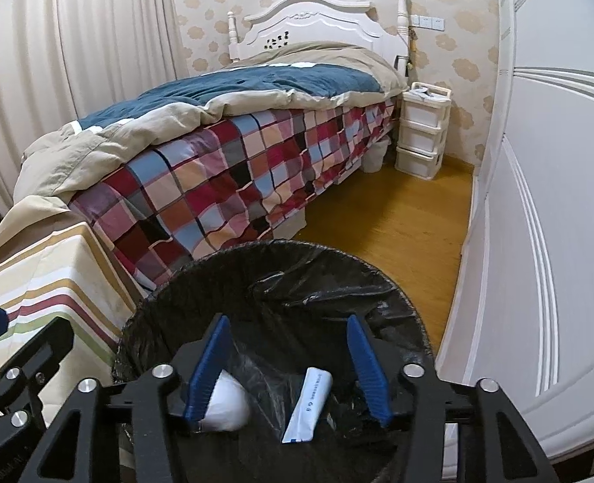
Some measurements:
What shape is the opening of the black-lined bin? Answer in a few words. Round
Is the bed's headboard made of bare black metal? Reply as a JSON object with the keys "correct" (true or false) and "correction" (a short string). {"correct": false, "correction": "The headboard is white, not black."}
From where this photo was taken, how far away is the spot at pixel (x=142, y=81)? Approx. 63.7in
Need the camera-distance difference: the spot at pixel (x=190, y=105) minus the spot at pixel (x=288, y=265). Approx. 7.4in
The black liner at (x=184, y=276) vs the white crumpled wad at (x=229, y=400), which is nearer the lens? The white crumpled wad
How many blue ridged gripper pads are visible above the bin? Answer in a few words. Two pads
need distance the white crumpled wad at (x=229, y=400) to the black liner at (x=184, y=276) Approx. 5.4in
